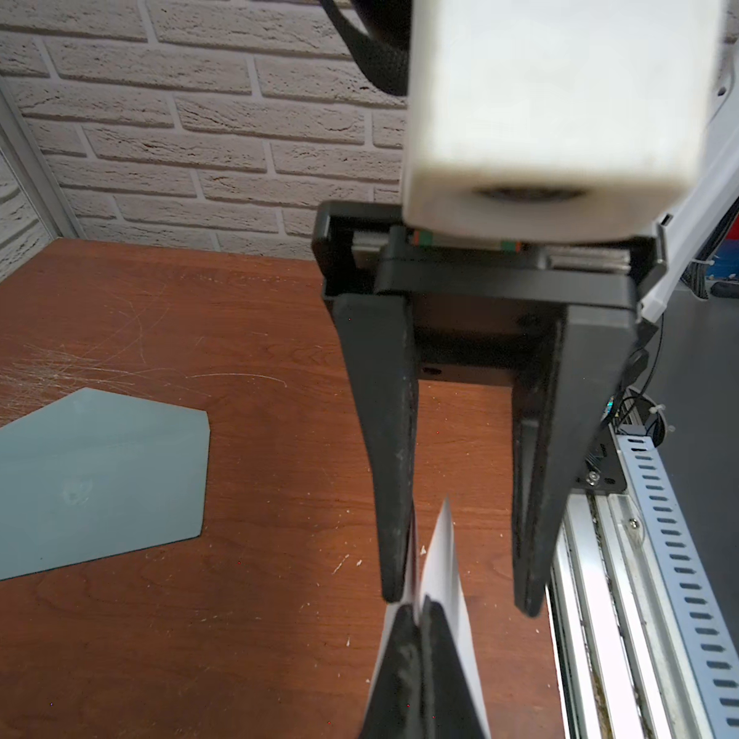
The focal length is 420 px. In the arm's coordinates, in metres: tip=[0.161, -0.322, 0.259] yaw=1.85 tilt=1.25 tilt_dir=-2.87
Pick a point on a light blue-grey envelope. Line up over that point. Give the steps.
Light blue-grey envelope: at (80, 483)
Where the gripper would land: below the image
Error right in the image ≈ -0.302 m
Error up in the image ≈ 0.184 m
Image right, in the arm's axes = (cos(yaw), sin(yaw)) = (cos(1.85), sin(1.85)) = (-0.276, 0.961)
Image up, in the arm's axes = (-sin(yaw), cos(yaw)) = (-0.961, -0.276)
Move = error right · image right + error up · image up = -0.302 · (-0.276, 0.961) + 0.184 · (-0.961, -0.276) = (-0.093, -0.341) m
Target = tip + move = (0.161, -0.322) + (-0.093, -0.341) = (0.068, -0.663) m
Length of the move = √((-0.093)² + (-0.341)²) = 0.353 m
Lined up before moving (within 0.02 m)? 0.353 ≥ 0.02, so no
